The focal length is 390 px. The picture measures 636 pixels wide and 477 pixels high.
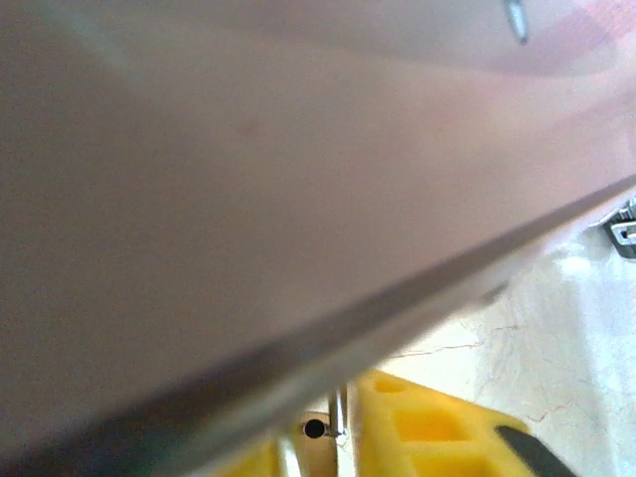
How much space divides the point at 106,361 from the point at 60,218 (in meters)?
0.032

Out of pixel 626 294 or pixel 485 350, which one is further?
pixel 626 294

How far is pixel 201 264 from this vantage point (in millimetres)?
100

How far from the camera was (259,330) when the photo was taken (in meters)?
0.108

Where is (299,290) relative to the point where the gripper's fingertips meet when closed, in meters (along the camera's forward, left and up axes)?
(0.026, 0.005, 0.020)

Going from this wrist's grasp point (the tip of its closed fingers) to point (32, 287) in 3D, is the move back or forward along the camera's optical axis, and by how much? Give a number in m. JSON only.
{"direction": "back", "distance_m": 0.017}

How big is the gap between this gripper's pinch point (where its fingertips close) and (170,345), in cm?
3.6

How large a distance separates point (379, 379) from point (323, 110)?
0.091 m

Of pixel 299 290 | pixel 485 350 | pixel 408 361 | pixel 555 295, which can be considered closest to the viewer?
pixel 299 290

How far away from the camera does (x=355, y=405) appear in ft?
0.248

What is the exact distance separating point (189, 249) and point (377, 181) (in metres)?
0.079

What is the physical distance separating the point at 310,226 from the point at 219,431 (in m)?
0.067

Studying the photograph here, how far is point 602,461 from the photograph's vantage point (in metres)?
0.257

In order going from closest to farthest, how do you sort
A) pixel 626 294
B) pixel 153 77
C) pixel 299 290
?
1. pixel 153 77
2. pixel 299 290
3. pixel 626 294

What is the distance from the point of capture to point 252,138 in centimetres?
11.4

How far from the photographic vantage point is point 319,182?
130mm

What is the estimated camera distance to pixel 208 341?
98 millimetres

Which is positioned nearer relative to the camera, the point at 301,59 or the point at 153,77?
the point at 153,77

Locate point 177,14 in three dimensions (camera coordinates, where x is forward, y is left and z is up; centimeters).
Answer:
(10.3, 3.6, 6.0)

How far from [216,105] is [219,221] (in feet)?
0.106

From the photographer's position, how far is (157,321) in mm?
91

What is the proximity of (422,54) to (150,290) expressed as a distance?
0.156m

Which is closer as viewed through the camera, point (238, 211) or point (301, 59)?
point (238, 211)

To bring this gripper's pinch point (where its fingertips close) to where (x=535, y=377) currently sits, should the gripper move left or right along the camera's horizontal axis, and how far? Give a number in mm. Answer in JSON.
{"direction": "right", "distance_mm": 122}

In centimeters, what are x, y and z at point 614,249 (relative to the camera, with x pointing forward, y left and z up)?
(34.1, -26.7, -0.9)

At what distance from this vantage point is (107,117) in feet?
0.294

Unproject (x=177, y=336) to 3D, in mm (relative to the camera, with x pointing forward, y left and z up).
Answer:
(94, 33, -23)
